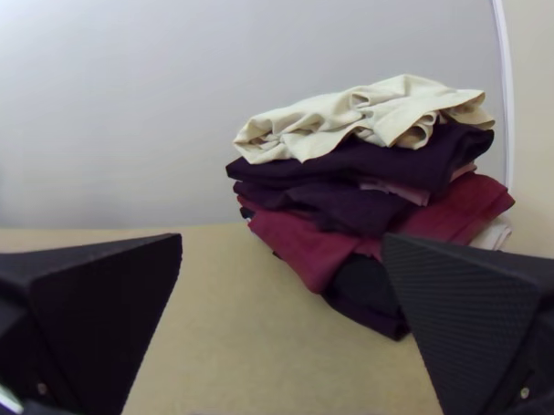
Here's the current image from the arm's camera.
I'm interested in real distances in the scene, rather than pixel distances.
The segment joining the spot at pixel (147,32) and the spot at pixel (518,96) has a length of 844 mm.
In the depth comparison of the spot at pixel (24,195) and the spot at pixel (147,32), the closer one is the spot at pixel (147,32).
Compared with the spot at pixel (508,331), the spot at pixel (289,61) is farther from the lens by 503 mm.
By my estimate, the spot at pixel (518,96) is 532 mm from the camera.
The extra depth of the spot at pixel (511,136) over the spot at pixel (444,329) is 504 mm.
The vector from the spot at pixel (508,331) to the spot at pixel (289,61) has a length of 587 mm.
Straight-line distance, the spot at pixel (511,136) to the spot at pixel (444,329): 739 mm.
